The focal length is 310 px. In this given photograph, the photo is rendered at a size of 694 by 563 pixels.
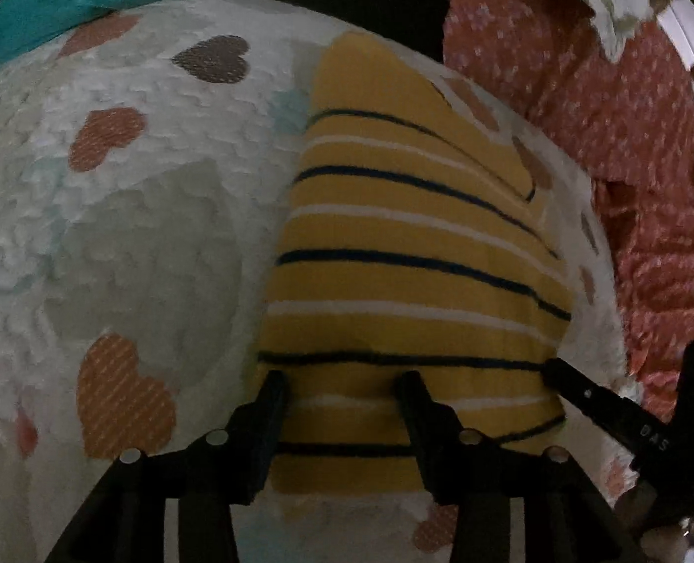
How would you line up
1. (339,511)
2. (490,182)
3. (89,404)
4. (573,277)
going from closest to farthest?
(89,404)
(339,511)
(490,182)
(573,277)

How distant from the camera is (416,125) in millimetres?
157

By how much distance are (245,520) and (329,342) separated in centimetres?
10.1

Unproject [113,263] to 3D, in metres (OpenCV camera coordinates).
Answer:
(-0.122, -0.012, 0.125)

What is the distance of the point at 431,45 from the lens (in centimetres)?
34.3

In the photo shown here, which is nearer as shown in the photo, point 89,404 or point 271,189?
point 89,404

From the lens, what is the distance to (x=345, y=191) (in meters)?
0.132

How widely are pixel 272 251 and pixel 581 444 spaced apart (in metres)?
0.390

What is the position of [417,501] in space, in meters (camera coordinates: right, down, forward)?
(0.043, 0.131, 0.144)

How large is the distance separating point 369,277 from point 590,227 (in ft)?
1.717

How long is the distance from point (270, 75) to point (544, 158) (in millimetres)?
422

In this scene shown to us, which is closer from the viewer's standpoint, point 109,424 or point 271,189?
point 109,424

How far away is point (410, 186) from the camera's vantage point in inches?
5.46

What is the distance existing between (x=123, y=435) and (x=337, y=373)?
10.8 cm

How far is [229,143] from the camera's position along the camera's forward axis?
0.175 metres

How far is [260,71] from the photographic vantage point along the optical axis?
0.208 m

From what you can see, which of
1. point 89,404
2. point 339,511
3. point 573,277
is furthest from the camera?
point 573,277

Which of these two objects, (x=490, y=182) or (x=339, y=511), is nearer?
(x=339, y=511)

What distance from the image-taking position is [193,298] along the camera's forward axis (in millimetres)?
137

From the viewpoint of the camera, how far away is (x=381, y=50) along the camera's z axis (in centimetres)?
19.6

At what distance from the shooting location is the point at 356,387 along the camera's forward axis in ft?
0.364

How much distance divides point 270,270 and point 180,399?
0.081m

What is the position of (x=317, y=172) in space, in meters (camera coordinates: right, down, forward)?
(-0.014, -0.052, 0.137)
